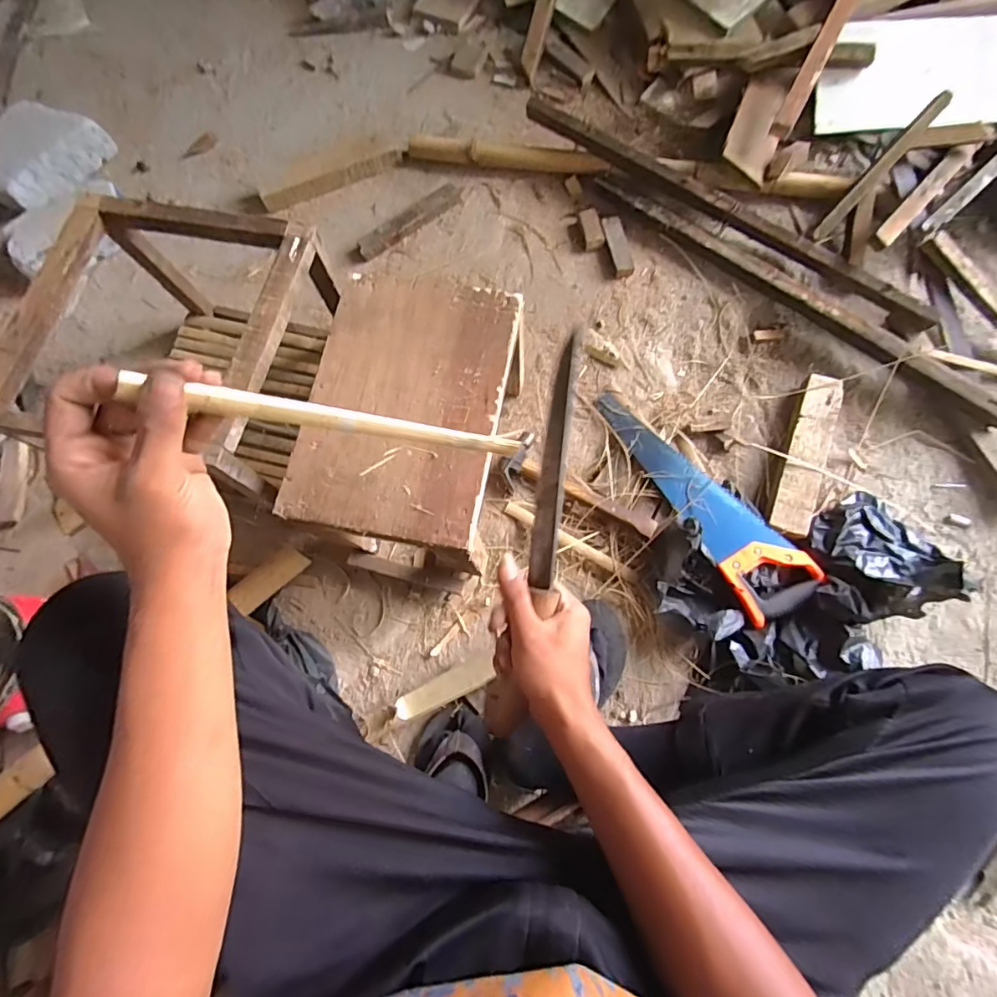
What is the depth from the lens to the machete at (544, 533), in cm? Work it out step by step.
Edges: (580, 340), (484, 720)
Physical size parallel to the image plane ~ 34.5 cm
Apparent size = sqrt((580 - 484)**2 + (720 - 340)**2) = 392 px
Focal length ~ 520 px
Distance = focal length * physical size / apparent size = 520 * 34.5 / 392 = 45.8 cm
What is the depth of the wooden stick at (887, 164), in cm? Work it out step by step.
Edges: (949, 92), (814, 241)
Physical size parallel to the image plane ~ 32.8 cm
Apparent size = sqrt((949 - 814)**2 + (241 - 92)**2) = 201 px
Distance = focal length * physical size / apparent size = 520 * 32.8 / 201 = 84.9 cm
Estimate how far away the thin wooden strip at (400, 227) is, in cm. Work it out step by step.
Edges: (352, 258), (461, 186)
Physical size parallel to the image plane ~ 23.3 cm
Apparent size = sqrt((461 - 352)**2 + (258 - 186)**2) = 131 px
Distance = focal length * physical size / apparent size = 520 * 23.3 / 131 = 92.5 cm
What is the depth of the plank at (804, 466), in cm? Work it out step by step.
Edges: (831, 377), (786, 535)
Physical size parallel to the image plane ~ 25.3 cm
Apparent size = sqrt((831 - 786)**2 + (535 - 377)**2) = 164 px
Distance = focal length * physical size / apparent size = 520 * 25.3 / 164 = 80.2 cm
